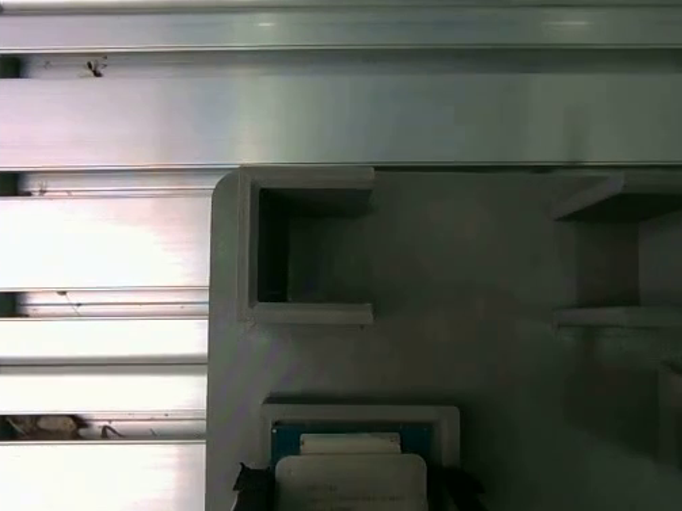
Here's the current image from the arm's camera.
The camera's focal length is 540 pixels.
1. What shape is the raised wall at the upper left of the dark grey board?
It is shaped like a squared-off letter C, open on its right side.
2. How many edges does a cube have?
A cube has twelve edges.
3. The surface at 179,424 is less than 13 centimetres from camera, true?
No
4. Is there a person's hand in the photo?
No, there isn't.
5. what depth is the square recessed pocket at pixel 358,423 at
15.3 centimetres
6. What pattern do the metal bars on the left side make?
Horizontal stripes with narrow grooves between them.
7. Work out how far the surface at 269,193 is from the camera's viewpoint.
13.9 centimetres
